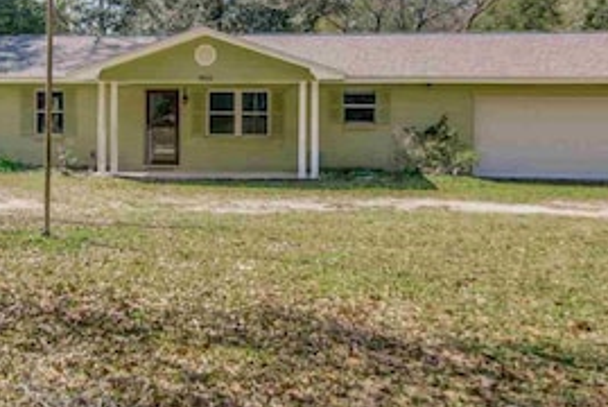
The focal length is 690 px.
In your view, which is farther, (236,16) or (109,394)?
(236,16)

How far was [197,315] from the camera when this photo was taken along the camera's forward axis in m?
4.87

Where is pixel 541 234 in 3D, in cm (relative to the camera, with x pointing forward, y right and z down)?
(850, 277, 32)

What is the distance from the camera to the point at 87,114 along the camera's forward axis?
15.4 m

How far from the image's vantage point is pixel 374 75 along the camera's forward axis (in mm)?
14778

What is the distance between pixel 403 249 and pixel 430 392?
360 centimetres

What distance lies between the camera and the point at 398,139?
49.8 feet

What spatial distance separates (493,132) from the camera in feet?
49.8

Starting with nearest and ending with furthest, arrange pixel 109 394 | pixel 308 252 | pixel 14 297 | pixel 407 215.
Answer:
pixel 109 394, pixel 14 297, pixel 308 252, pixel 407 215

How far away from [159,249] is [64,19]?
2216 cm

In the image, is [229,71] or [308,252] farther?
[229,71]

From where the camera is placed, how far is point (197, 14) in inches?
1002

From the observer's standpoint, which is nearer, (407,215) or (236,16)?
(407,215)

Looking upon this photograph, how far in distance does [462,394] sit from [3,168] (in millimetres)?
13218

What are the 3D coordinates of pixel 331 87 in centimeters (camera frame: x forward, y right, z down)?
(1526, 58, -262)

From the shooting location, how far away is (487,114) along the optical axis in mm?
15146

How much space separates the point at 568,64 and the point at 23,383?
13.9m

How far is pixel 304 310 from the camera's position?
5098 mm

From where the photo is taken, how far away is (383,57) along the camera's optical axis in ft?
51.8

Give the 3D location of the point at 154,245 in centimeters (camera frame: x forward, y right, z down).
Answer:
(720, -157, 42)

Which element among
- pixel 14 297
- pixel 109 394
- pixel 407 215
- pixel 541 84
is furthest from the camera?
pixel 541 84

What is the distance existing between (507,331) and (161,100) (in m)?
11.8

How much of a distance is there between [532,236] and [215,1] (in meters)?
20.1
